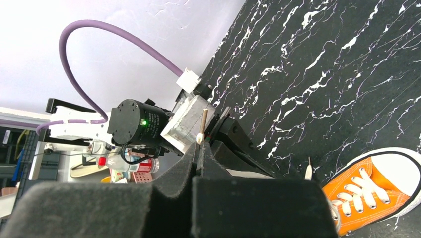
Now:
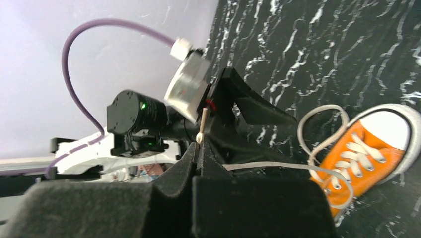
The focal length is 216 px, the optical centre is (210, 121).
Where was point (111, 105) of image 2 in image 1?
moved
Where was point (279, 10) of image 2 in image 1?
[311, 26]
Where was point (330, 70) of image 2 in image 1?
[351, 100]
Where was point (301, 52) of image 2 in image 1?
[324, 74]
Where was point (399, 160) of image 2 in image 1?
[402, 205]
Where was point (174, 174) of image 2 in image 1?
on the gripper
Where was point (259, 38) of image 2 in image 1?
[282, 48]
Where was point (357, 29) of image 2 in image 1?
[389, 68]
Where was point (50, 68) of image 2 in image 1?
[53, 17]
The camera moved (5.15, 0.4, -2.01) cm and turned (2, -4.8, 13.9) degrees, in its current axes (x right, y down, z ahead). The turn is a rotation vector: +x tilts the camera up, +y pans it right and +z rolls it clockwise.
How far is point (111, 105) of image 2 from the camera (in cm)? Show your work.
Match in image 1: it moved, so can't triangulate
Estimated depth ≈ 28.2 cm
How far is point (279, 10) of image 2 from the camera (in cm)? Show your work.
Match in image 1: (311, 26)
Lens distortion: small
Without the rotation = (311, 26) rotated by (-2, 4.8, -13.9) degrees = (306, 7)
Disparity in x = 306 − 279 = 27 px
Pixels from centre = 306 − 210 = 96 px
Depth = (focal length × move right − pixels from centre × move ahead) ÷ disparity = (216 × 5.15 − 96 × (-2.01)) ÷ 27 = (1112.4 − (-192.96)) ÷ 27 = 1305.36 ÷ 27 = 48.3 cm
